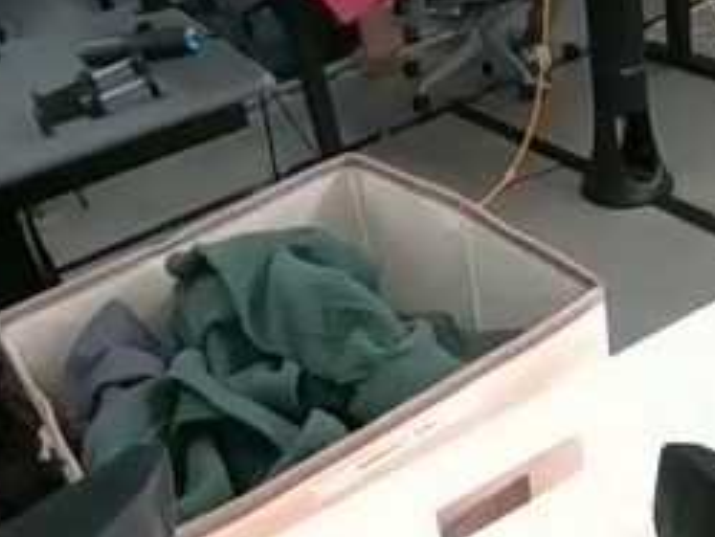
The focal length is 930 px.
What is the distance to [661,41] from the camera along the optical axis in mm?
3403

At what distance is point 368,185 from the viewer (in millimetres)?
694

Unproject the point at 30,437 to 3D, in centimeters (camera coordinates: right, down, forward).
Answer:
(-25.4, 13.1, 71.3)

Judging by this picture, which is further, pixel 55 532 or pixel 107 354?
pixel 107 354

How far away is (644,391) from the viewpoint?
43.7 cm

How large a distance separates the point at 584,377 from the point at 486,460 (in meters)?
0.059

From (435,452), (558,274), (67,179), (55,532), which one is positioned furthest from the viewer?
(67,179)

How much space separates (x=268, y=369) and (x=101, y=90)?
2.466 ft

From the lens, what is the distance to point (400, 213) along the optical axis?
671 millimetres

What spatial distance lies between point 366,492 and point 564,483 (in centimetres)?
10.0

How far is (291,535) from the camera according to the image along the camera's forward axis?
377 mm

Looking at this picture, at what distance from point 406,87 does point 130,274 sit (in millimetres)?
3022

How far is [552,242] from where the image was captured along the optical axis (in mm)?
2537

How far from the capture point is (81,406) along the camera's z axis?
1.964 ft

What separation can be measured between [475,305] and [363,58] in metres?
3.133

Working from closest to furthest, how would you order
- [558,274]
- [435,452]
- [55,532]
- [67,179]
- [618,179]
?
[55,532]
[435,452]
[558,274]
[67,179]
[618,179]

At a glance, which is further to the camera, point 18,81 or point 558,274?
point 18,81

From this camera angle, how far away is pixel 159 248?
66.7cm

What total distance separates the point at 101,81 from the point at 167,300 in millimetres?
639

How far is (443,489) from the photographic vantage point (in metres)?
0.404

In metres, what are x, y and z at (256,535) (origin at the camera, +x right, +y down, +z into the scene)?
(-0.044, 0.117, 0.401)

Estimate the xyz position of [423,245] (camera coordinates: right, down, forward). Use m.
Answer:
(0.046, -0.015, 0.657)

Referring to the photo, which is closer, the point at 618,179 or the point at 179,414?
the point at 179,414
